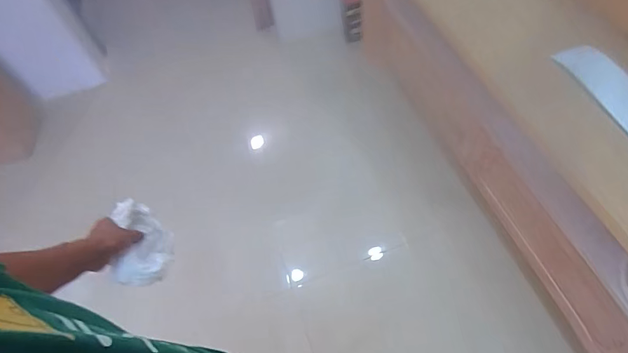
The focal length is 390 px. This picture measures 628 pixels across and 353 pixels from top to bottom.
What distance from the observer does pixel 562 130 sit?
3.422 feet

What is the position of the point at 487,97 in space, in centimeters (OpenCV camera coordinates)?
(56.8, -26.0, 124.0)

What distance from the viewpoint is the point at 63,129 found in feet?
6.711

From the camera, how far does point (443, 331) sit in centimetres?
139.6

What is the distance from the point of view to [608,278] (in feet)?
3.112

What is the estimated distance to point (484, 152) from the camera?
1285 mm

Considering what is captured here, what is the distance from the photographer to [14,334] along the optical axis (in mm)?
238

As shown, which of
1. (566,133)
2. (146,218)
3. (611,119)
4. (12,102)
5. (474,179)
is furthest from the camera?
(12,102)

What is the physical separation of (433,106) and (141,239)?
1105 mm

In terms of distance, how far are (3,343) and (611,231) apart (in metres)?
1.143

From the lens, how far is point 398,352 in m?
1.447

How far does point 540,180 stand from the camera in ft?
3.688

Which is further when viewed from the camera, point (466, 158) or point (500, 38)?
point (466, 158)

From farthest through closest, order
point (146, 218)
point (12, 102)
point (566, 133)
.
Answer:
point (12, 102), point (566, 133), point (146, 218)

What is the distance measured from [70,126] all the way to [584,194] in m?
2.274

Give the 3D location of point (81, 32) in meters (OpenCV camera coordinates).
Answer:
(-1.054, -0.661, 1.799)

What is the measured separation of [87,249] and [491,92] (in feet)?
3.828

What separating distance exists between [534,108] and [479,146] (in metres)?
0.239

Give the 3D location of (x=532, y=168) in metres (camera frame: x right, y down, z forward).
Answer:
(0.660, -0.025, 1.141)

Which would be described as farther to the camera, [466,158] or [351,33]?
[351,33]

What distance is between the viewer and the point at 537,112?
108.8 centimetres

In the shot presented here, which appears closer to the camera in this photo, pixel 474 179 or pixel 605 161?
pixel 605 161

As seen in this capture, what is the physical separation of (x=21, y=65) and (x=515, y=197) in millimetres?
2129
